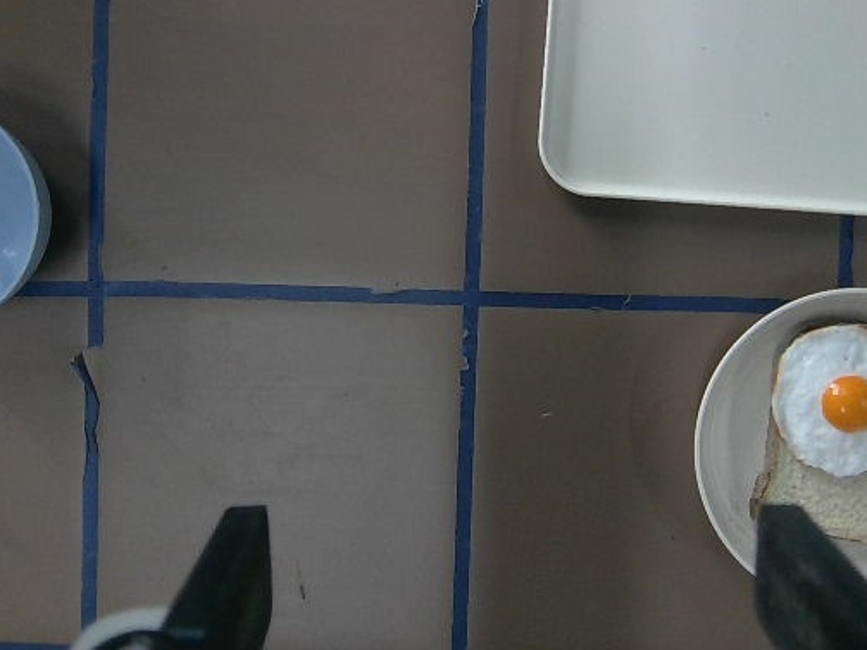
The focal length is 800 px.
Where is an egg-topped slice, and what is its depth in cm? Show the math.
Position in the image: (847, 387)
Edges: (845, 325), (845, 476)
Span in the image = 476 − 325 = 151 px
Real span ≈ 9.3 cm
Depth = focal length × real span ÷ span in the image = 800 × 9.3 ÷ 151 = 49.3 cm
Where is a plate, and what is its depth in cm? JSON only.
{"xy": [733, 421], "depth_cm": 50.8}
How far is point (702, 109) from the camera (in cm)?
50.9
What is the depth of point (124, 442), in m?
0.51
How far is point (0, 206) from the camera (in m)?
0.50
